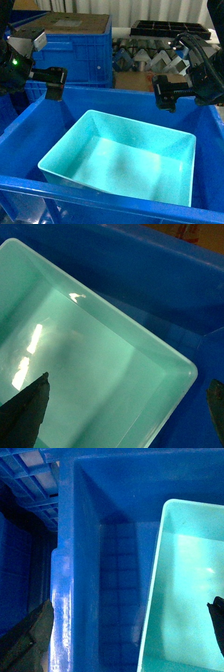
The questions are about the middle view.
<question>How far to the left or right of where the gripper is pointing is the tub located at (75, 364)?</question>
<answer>left 7.0 cm</answer>
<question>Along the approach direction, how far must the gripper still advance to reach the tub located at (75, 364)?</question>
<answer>17.8 cm</answer>
